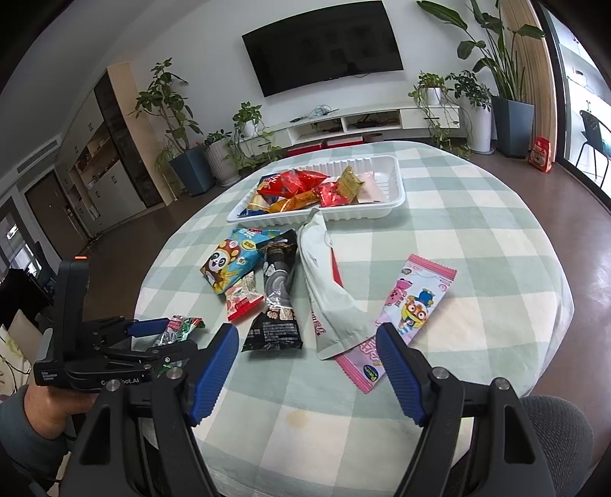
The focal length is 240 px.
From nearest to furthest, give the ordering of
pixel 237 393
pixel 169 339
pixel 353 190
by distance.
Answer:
pixel 237 393 < pixel 169 339 < pixel 353 190

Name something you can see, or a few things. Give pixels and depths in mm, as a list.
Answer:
- pink wrapper (404, 317): 162 mm
- white pouch (328, 290): 177 mm
- packet (179, 328): 229 mm
- desk (477, 237): 219 mm

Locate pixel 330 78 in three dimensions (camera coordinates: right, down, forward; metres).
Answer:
(0.203, -1.682, 1.605)

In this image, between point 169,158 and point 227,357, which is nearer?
point 227,357

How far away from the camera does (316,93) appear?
1.756 metres

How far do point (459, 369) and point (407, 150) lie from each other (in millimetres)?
494

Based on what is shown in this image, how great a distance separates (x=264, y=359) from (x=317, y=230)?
136mm

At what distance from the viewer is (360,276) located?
9.04 inches

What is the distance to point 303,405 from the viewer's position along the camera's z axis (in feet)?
0.494

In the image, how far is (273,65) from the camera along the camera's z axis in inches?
61.10

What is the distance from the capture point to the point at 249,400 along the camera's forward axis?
0.536 feet

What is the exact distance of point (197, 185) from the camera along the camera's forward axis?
2277mm

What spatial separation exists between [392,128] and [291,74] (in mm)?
1045

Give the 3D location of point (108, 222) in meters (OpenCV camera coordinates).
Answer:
(-3.667, -0.796, 3.099)

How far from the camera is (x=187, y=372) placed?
7.2 cm

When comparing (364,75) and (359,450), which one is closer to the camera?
(359,450)

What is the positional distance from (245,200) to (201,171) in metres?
2.250

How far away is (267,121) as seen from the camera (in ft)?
6.519
